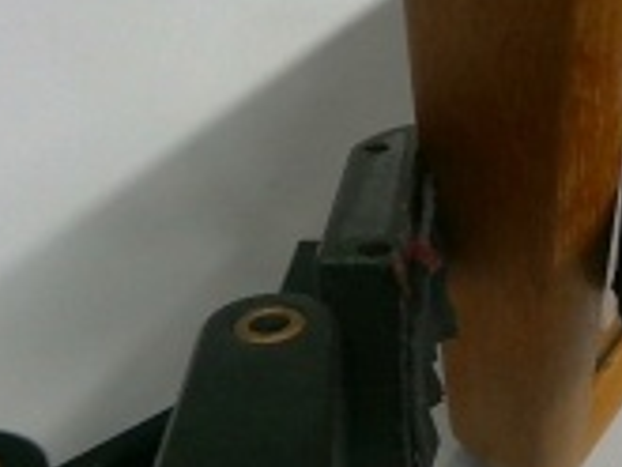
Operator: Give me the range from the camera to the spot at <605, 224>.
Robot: 87 millimeters
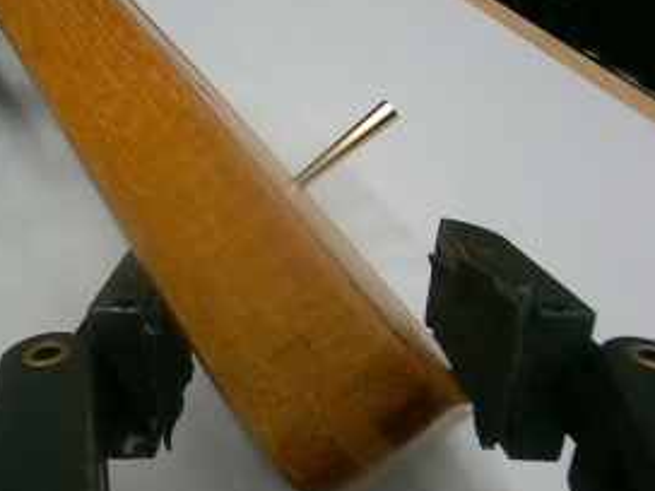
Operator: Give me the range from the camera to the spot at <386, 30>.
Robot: 341 millimeters
